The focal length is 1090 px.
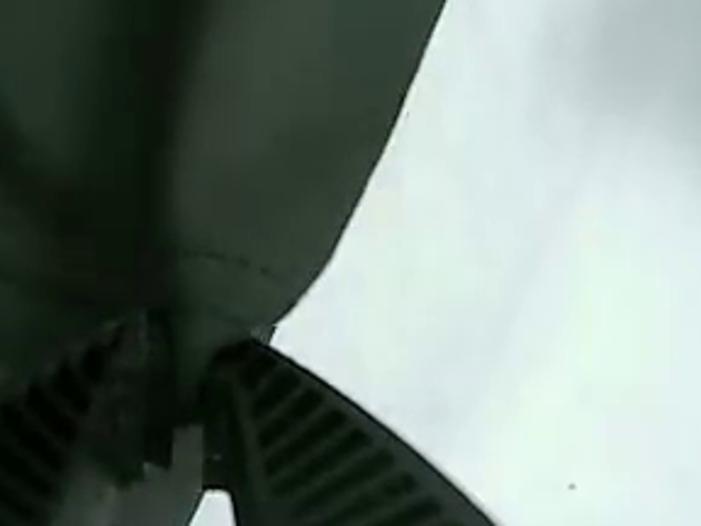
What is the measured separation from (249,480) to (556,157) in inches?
4.82

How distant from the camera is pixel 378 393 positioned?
0.210 metres

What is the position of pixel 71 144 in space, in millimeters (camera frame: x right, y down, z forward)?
(-44, -19, 171)

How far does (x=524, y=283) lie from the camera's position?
21.3cm

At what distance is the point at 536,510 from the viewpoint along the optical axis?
0.727 feet

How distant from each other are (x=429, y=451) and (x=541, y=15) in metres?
0.084

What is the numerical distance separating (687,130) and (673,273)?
0.028 m

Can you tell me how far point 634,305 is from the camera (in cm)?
21.9

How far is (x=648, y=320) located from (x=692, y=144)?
35 millimetres

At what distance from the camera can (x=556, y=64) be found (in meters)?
0.207

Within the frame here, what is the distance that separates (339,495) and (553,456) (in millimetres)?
126

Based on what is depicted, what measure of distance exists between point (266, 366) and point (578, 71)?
0.109 m

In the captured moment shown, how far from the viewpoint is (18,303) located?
0.178 metres

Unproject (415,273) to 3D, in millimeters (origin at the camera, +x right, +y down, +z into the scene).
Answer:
(12, 2, 207)

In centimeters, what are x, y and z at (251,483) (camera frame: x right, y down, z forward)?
(-0.9, 2.1, 10.4)

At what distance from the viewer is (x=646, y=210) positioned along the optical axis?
8.51 inches

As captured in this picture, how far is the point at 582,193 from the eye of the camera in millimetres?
212

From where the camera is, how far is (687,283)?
0.221 meters
